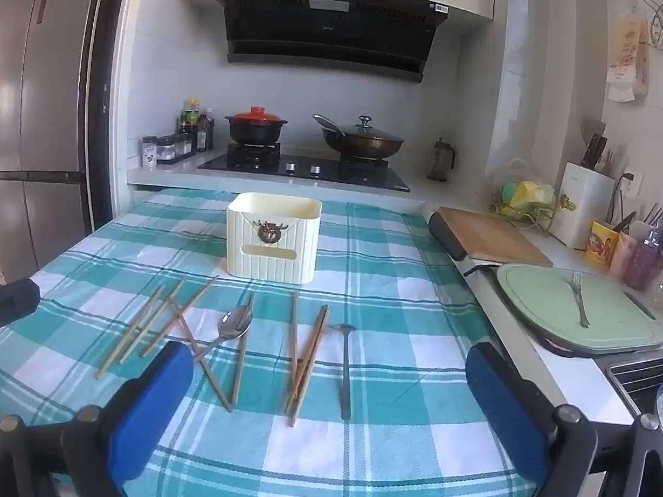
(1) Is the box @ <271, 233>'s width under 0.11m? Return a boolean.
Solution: false
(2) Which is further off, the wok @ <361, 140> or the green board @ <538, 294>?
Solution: the wok
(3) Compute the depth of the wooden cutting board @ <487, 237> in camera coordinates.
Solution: ~0.710m
